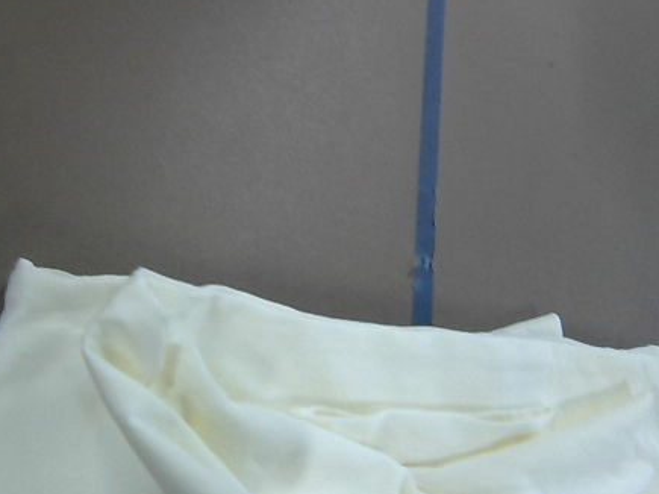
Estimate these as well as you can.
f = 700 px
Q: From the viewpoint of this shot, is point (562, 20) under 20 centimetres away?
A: Nope.
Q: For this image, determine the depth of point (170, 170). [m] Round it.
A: 0.24 metres.
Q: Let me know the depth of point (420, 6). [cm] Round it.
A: 34 centimetres.
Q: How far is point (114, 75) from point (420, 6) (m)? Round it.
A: 0.16 metres.
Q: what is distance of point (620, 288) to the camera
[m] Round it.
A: 0.37 metres.
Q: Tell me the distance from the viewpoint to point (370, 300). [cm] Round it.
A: 28 centimetres.
